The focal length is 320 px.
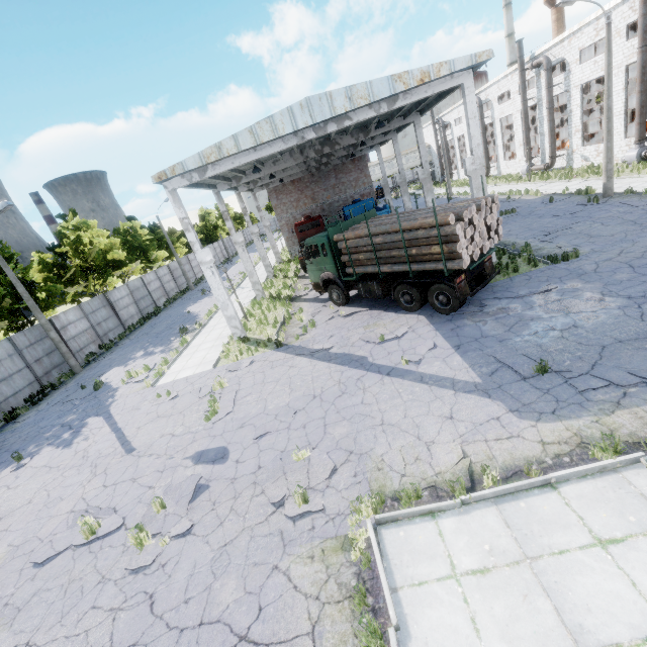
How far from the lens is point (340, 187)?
3338cm

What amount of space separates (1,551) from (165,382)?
7427mm

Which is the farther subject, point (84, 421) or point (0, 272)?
point (0, 272)

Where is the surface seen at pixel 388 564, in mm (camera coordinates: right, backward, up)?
(1017, -5047, -3761)

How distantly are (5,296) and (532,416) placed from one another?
94.6 ft

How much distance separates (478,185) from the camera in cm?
1430

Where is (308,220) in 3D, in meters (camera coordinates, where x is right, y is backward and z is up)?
(-1.40, -30.84, 9.78)

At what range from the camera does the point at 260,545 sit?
237 inches

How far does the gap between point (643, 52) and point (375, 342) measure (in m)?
29.3

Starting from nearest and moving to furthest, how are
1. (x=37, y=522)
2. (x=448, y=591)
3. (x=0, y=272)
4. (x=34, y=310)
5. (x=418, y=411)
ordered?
(x=448, y=591)
(x=418, y=411)
(x=37, y=522)
(x=34, y=310)
(x=0, y=272)

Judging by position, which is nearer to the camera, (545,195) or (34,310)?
(34,310)

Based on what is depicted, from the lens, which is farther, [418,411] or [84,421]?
[84,421]

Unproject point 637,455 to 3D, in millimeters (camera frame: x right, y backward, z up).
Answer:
(5052, -5207, -2123)

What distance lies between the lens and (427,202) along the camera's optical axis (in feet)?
69.3

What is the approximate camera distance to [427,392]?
8445 mm

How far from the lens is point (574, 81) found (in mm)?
29078

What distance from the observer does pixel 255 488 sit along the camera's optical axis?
7324mm

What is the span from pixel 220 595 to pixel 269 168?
2057 centimetres

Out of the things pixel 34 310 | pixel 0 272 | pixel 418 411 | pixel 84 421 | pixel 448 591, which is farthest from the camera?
pixel 0 272

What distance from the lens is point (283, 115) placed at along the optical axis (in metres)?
12.8

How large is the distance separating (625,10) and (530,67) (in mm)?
9203

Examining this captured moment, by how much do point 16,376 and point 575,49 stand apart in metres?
48.4

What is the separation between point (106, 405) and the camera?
14.6 metres
